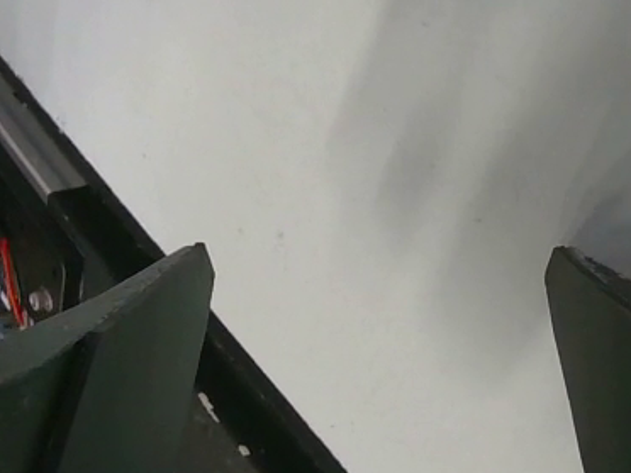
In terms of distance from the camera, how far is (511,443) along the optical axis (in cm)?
17.5

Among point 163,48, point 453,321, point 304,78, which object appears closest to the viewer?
point 453,321

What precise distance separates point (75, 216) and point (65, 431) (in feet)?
0.898

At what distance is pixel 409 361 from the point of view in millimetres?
196

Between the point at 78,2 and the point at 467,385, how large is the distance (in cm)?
23.4

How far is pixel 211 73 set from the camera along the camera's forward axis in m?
0.235

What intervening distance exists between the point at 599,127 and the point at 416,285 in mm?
70

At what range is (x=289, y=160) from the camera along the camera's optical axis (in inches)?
8.43

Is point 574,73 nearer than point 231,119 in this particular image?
Yes

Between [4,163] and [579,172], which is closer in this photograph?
[579,172]

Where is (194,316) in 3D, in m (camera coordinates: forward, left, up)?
(0.143, 0.025, -0.016)

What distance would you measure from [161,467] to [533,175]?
0.099 meters

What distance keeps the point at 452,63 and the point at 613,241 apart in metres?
0.057

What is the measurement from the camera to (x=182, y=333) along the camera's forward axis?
0.444 ft

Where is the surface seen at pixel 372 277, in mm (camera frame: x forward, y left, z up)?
(199, -17, -12)

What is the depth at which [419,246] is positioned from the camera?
0.182m

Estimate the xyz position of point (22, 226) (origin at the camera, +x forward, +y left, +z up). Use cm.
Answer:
(36.9, 15.5, 0.6)

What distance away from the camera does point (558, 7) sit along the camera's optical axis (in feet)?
0.445

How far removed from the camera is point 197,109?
246 millimetres

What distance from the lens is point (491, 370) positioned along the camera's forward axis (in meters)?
0.174

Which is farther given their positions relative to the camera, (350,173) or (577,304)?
(350,173)

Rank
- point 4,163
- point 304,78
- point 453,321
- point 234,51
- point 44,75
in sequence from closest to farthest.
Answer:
point 453,321
point 304,78
point 234,51
point 44,75
point 4,163

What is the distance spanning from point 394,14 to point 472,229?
0.060 m
